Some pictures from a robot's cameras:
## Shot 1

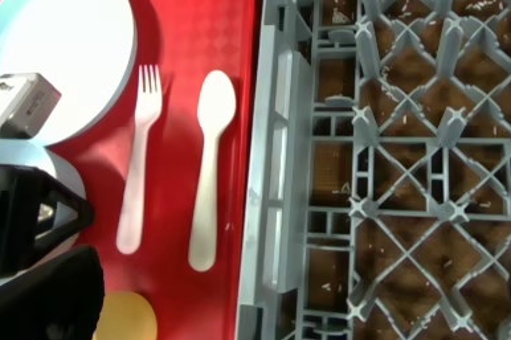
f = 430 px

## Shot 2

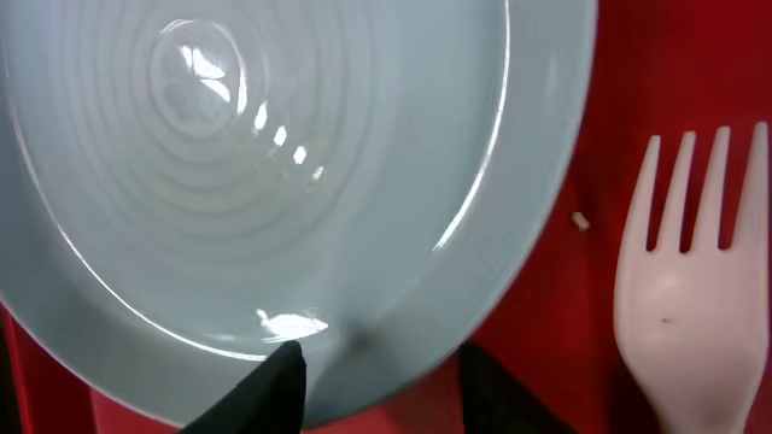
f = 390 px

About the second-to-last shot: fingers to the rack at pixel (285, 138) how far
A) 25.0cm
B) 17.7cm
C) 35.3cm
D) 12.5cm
B

